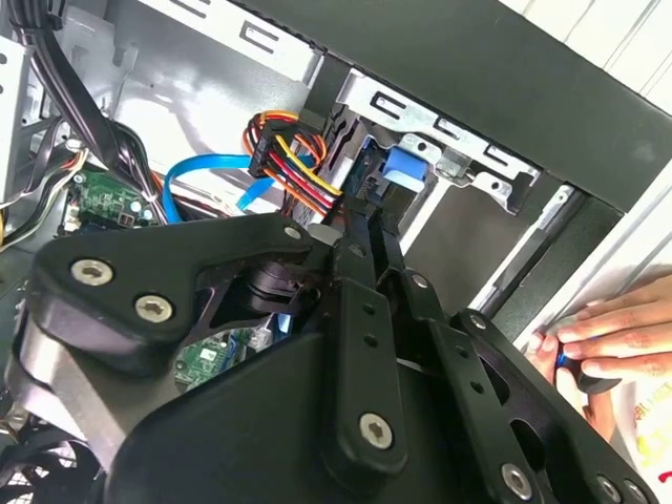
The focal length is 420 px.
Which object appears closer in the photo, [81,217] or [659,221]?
[81,217]

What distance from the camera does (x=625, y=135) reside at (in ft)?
0.481

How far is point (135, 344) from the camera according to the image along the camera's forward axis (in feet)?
0.211

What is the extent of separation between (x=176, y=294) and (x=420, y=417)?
51 millimetres

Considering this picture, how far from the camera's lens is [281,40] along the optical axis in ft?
0.423

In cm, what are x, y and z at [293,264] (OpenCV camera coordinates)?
(-1.1, 0.4, 11.2)

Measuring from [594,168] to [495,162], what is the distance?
1.44 inches

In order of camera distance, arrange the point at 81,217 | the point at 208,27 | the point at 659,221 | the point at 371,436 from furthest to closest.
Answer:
the point at 659,221, the point at 81,217, the point at 208,27, the point at 371,436

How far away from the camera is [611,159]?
15.0 centimetres

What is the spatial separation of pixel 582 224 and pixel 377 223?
0.081 meters

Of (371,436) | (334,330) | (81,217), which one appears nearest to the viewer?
(371,436)

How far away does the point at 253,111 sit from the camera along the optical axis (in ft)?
0.985

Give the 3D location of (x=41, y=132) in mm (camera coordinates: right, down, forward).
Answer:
(-153, -62, 216)

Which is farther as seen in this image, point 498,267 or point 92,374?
point 498,267

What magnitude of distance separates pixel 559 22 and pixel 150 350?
1.103 ft

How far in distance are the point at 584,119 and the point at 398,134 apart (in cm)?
6.4

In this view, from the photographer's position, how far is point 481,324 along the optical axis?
12.0 cm

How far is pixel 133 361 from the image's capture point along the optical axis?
0.067m

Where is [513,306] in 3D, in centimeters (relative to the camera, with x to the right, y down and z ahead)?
(7.8, 2.4, 17.9)

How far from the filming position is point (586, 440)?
87 mm

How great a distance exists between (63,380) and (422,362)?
0.236 feet

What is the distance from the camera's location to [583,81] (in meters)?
0.137

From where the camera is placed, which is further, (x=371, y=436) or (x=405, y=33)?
(x=405, y=33)
